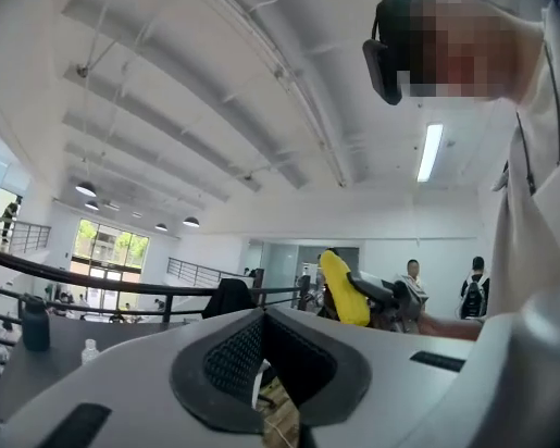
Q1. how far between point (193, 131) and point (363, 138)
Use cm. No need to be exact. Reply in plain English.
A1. Point (193, 131) and point (363, 138) are 283cm apart.

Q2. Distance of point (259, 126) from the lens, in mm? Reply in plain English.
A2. The distance between the lens and point (259, 126) is 2387mm.

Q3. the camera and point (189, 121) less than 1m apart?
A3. No.

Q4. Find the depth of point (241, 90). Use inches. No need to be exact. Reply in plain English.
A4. The z-distance from the camera to point (241, 90) is 70in.

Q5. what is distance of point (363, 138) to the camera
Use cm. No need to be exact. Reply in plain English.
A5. From the lens, point (363, 138) is about 233cm away.

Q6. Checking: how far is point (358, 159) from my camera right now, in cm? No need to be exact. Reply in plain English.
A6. Relative to the camera, point (358, 159) sits at a depth of 278cm.

